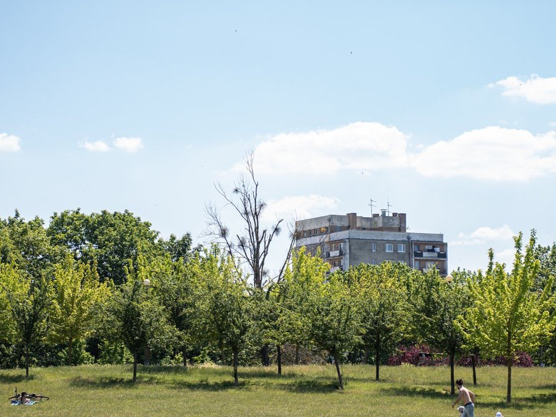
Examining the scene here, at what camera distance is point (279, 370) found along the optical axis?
58871 millimetres

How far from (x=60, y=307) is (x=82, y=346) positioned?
58.8ft

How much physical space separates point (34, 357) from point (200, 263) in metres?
19.1

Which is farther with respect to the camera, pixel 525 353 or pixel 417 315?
pixel 525 353

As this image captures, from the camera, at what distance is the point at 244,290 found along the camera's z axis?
61.1m

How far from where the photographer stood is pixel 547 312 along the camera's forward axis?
45035 millimetres

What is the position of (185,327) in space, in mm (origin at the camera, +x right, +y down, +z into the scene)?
(-7903, 10192, 62843)

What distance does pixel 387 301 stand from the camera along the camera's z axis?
5476 centimetres

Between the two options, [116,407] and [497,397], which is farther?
[497,397]

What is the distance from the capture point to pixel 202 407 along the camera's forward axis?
3792 cm

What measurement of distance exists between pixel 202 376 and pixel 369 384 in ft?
40.7

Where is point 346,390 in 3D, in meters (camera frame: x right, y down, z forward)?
(4.54, 12.14, 48.32)

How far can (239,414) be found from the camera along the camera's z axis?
114 feet

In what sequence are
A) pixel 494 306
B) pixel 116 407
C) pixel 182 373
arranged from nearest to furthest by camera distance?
1. pixel 116 407
2. pixel 494 306
3. pixel 182 373

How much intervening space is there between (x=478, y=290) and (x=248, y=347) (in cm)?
1653

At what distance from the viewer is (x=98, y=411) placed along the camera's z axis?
119 feet

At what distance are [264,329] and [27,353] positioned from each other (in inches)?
647

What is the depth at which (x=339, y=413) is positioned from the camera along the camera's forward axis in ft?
119

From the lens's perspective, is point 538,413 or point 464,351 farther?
point 464,351

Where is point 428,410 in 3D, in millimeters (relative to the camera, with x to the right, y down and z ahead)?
(8067, 10825, 38506)

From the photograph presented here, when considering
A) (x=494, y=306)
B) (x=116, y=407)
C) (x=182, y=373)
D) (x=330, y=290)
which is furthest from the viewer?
(x=330, y=290)

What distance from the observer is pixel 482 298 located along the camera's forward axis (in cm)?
4679

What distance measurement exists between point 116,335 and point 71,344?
12.5m
